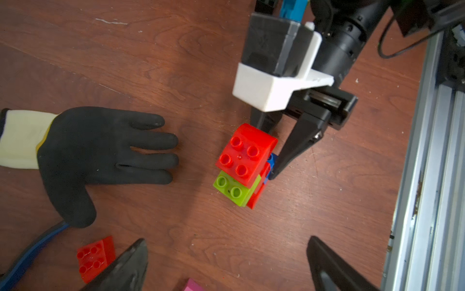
### The black glove at x=100, y=156 on the left side of the tool?
Yes

### what's the forward distance to the black glove at x=100, y=156 from the fingertips along the gripper's pointing direction
Use inches.
5.0 in

